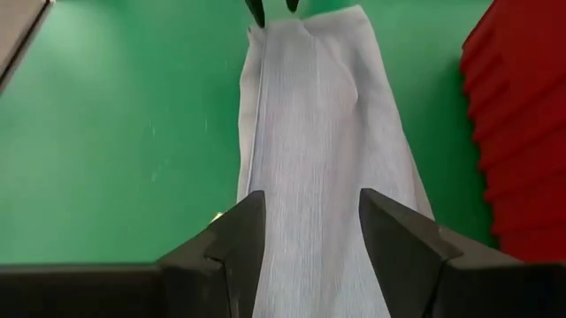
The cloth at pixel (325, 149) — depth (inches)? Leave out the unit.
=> 10.9
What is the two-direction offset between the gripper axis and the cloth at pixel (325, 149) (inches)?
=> right 1.1 / down 1.3
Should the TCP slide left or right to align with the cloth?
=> right
